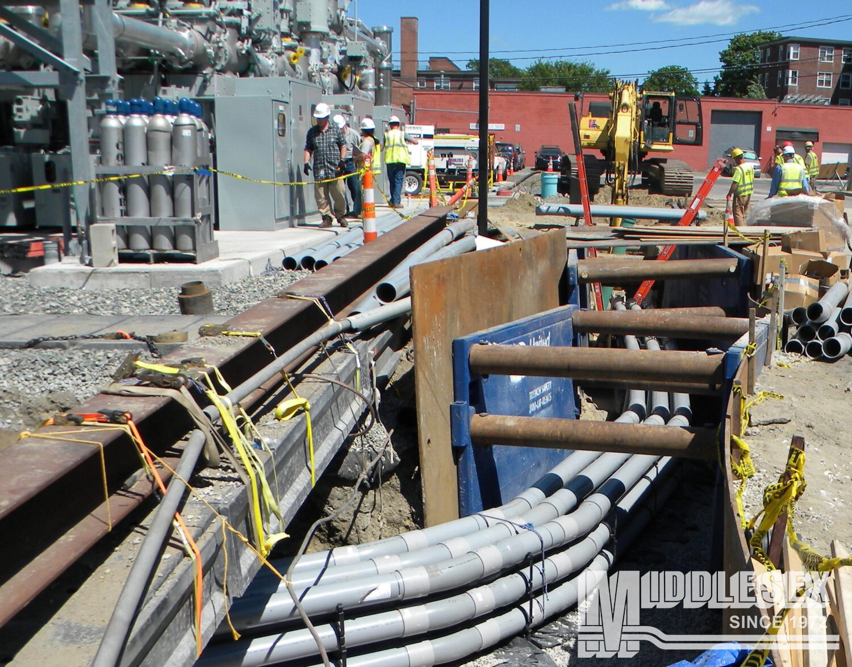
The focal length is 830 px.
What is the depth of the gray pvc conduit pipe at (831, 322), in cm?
924.2
